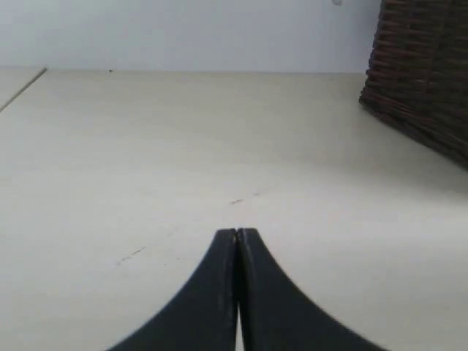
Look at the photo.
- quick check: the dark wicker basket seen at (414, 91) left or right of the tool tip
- right
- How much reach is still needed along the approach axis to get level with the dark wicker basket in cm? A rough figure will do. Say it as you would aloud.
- thirty-six centimetres
